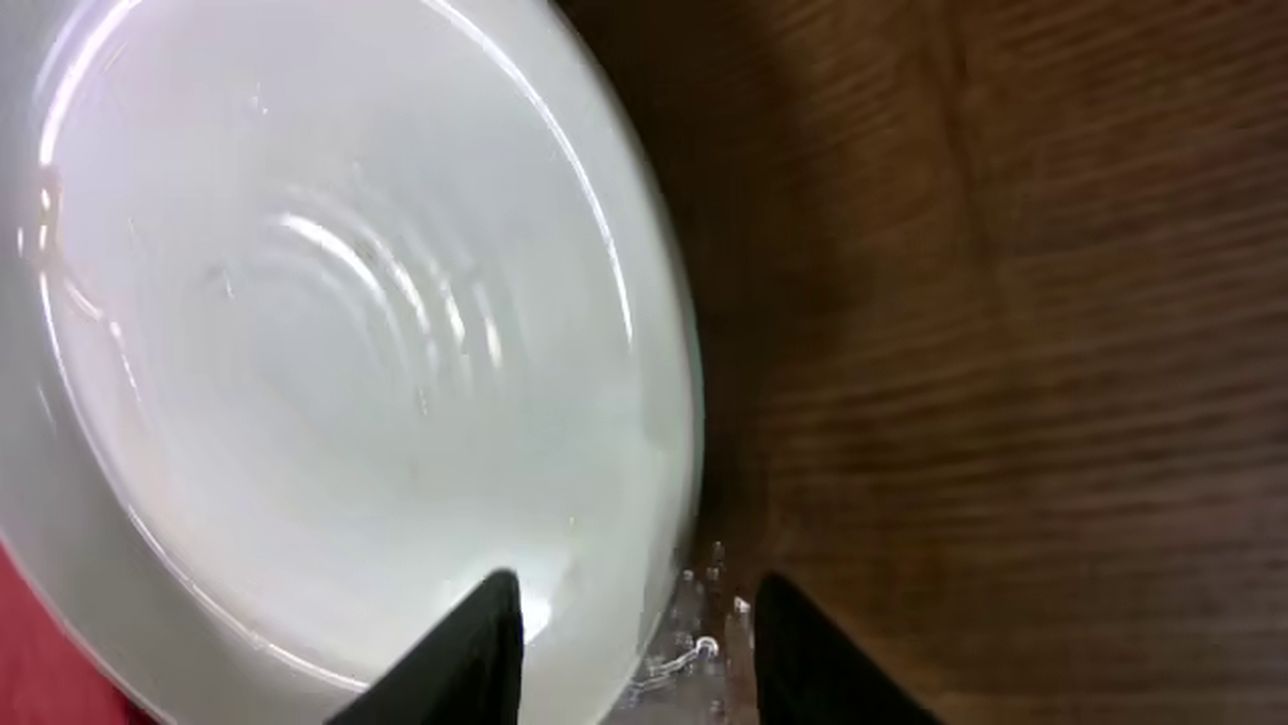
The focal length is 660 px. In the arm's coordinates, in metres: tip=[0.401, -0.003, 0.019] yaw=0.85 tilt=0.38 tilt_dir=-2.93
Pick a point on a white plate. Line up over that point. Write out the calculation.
White plate: at (343, 252)
Where the gripper would land: (680, 526)
Offset right in the image ≈ -0.071 m
Offset up in the image ≈ 0.048 m
Image right, in the arm's axes = (cos(yaw), sin(yaw)) = (cos(0.85), sin(0.85)) = (0.660, 0.751)
Image up, in the arm's axes = (-sin(yaw), cos(yaw)) = (-0.751, 0.660)
Move = offset right * image right + offset up * image up = -0.071 * (0.660, 0.751) + 0.048 * (-0.751, 0.660) = (-0.083, -0.022) m
Goal = tip + move = (0.401, -0.003) + (-0.083, -0.022) = (0.318, -0.025) m
Distance to move = sqrt((-0.083)^2 + (-0.022)^2) = 0.086 m
Already lined up (within 0.02 m)? 0.086 >= 0.02, so no
